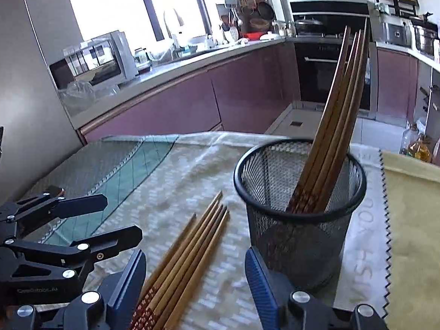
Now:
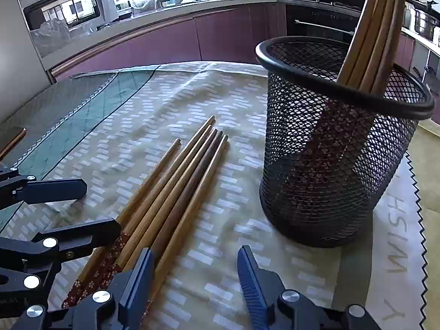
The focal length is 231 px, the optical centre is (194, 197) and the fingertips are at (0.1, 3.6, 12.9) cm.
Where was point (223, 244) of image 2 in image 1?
[223, 294]
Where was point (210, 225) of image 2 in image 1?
[214, 281]
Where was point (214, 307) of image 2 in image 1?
out of view
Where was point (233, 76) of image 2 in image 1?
[238, 149]
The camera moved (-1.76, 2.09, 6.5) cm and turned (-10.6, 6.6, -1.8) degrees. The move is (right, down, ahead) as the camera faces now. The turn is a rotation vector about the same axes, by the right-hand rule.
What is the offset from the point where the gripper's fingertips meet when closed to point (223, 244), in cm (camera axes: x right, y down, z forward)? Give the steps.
Match in image 1: (223, 294)
Lens distortion: small
Without the rotation = (223, 294) rotated by (10.6, -6.6, 1.8) degrees = (193, 247)
Shift in x = 193 - 223 = -30 px
Pixels from centre = 193 - 194 = -1 px
Depth = (focal length × move right - pixels from centre × move ahead) / shift = (231 × (-1.76) - (-1) × 6.5) / (-30) = (-406.56 - (-6.5)) / (-30) = -400.06 / (-30) = 13.3 cm
Right of the camera = (x - centre x) × depth / focal length = (223 - 194) × 13.3 / 231 = 1.7 cm
Down from the camera = (y - centre y) × depth / focal length = (244 - 197) × 13.3 / 231 = 2.7 cm
Offset = (right, down, depth) - fingertips = (1.7, 2.7, 13.3) - (0.1, 3.6, 12.9) = (1.6, -0.9, 0.4) cm
Between the fingers? maybe
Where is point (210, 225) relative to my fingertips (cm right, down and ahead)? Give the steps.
Match in image 1: (214, 281)
Lens distortion: small
Without the rotation = (214, 281) rotated by (10.6, -6.6, 1.8) degrees = (185, 235)
Shift in x = 185 - 210 = -25 px
Pixels from centre = 185 - 194 = -9 px
Depth = (focal length × move right - pixels from centre × move ahead) / shift = (231 × (-1.76) - (-9) × 6.5) / (-25) = (-406.56 - (-58.5)) / (-25) = -348.06 / (-25) = 13.9 cm
Right of the camera = (x - centre x) × depth / focal length = (210 - 194) × 13.9 / 231 = 1.0 cm
Down from the camera = (y - centre y) × depth / focal length = (225 - 197) × 13.9 / 231 = 1.7 cm
Offset = (right, down, depth) - fingertips = (1.0, 1.7, 13.9) - (0.1, 3.6, 12.9) = (0.9, -1.9, 1.0) cm
Between the fingers? maybe
